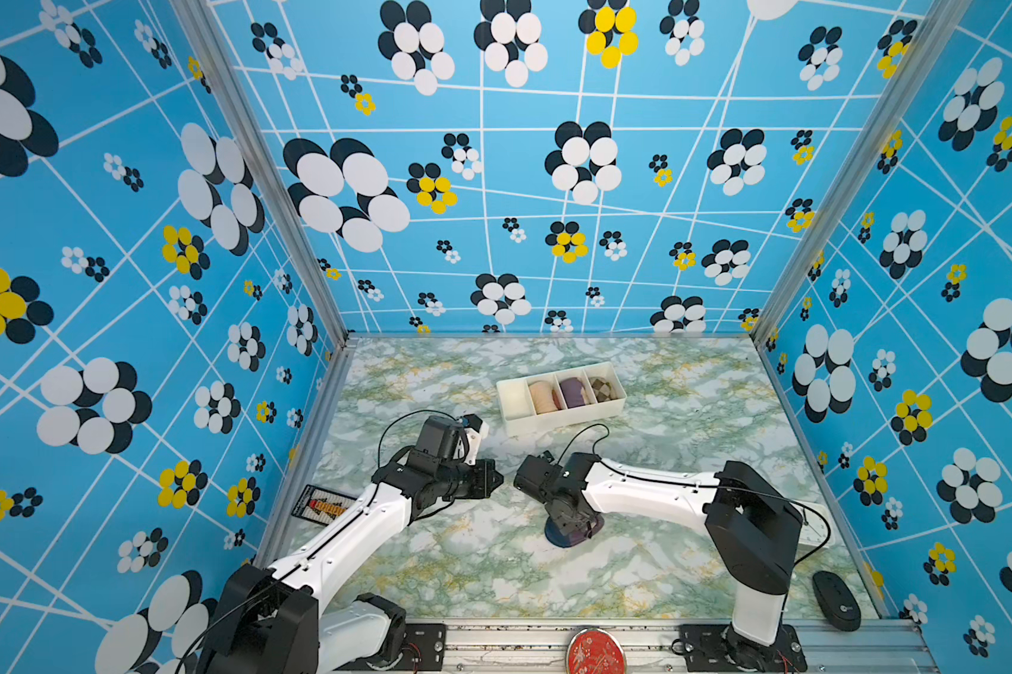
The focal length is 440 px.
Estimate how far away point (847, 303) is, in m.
0.947
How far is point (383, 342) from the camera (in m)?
1.219
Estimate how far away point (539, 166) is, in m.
0.914
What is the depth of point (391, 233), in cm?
102.0
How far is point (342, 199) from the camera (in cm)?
94.9
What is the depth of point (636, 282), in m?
1.138
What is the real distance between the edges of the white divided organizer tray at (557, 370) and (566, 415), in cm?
11.6
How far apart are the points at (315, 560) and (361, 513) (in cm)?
8.0
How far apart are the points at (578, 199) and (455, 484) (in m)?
0.662
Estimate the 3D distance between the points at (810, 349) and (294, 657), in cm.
117.6
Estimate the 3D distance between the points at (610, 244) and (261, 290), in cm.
78.4
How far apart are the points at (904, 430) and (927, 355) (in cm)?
14.0
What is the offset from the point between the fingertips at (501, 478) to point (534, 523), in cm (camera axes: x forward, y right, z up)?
5.3, 6.4, -10.5
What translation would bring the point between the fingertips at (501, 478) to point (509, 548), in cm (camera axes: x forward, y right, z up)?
2.3, 1.5, -14.4
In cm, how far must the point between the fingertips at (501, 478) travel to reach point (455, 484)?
14.7
